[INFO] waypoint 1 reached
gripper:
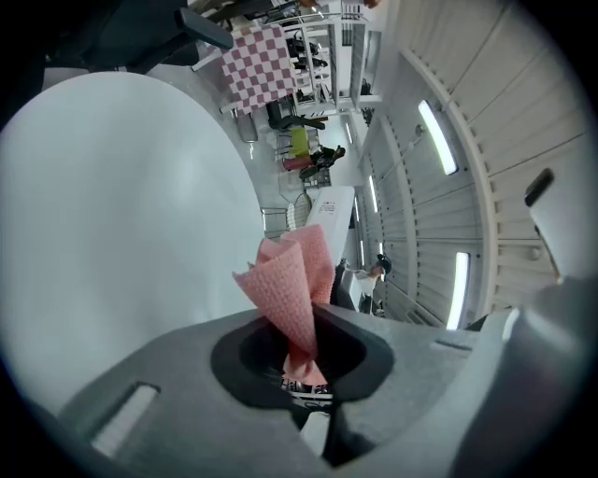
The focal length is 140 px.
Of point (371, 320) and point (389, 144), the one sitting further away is point (389, 144).
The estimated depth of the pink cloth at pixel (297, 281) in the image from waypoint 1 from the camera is 71 mm.
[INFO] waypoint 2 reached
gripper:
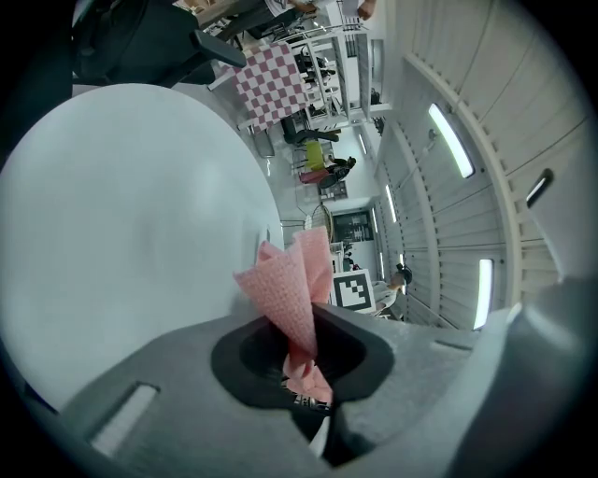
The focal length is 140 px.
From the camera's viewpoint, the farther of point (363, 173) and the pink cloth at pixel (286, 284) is point (363, 173).
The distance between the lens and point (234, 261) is 209 mm.
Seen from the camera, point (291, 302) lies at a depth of 67 mm.
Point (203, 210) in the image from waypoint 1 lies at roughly 184 mm from the camera.
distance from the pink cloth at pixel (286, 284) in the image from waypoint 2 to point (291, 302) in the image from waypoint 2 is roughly 10 mm
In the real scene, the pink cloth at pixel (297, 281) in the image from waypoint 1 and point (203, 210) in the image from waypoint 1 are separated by 191 mm, point to point.
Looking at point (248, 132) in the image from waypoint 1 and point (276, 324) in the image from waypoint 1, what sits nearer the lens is point (276, 324) in the image from waypoint 1.
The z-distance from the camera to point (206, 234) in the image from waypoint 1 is 188 mm.
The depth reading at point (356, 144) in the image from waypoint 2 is 3850 mm.
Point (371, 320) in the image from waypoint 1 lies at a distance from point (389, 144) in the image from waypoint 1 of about 3904 mm.
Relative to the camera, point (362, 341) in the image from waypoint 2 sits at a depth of 51 mm.
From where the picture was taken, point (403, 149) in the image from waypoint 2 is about 2506 mm away.
